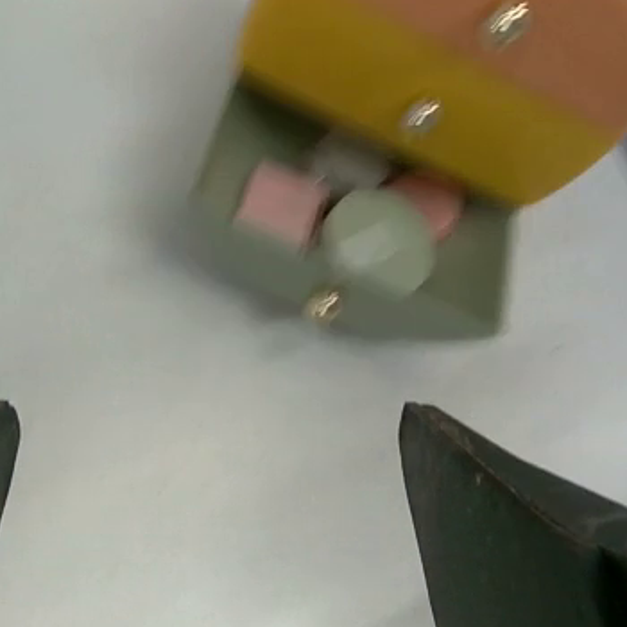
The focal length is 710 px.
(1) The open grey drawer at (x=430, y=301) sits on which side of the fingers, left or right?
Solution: right
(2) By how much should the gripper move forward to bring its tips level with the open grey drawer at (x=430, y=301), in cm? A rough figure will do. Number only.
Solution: 20
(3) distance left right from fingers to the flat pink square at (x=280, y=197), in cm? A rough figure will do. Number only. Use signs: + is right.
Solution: +4
